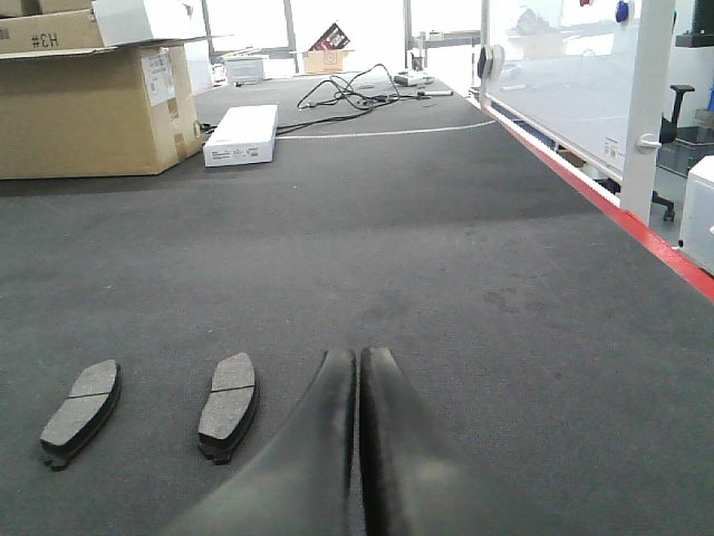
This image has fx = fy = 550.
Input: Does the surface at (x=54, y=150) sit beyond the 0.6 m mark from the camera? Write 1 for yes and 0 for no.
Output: 1
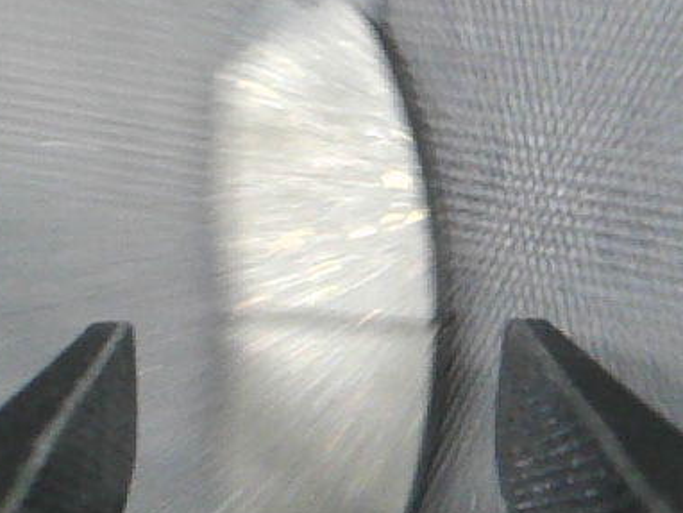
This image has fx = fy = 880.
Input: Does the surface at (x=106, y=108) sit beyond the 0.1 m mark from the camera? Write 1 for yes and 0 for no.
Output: 1
